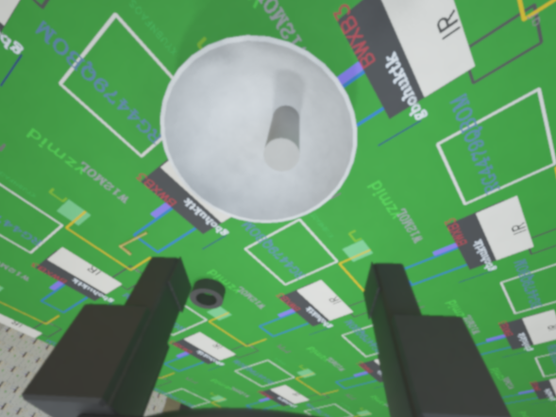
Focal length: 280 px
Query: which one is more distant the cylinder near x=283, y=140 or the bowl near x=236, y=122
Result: bowl
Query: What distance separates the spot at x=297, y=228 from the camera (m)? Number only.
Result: 0.356
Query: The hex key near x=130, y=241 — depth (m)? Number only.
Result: 0.384
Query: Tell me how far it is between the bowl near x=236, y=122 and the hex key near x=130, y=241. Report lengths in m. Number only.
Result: 0.234
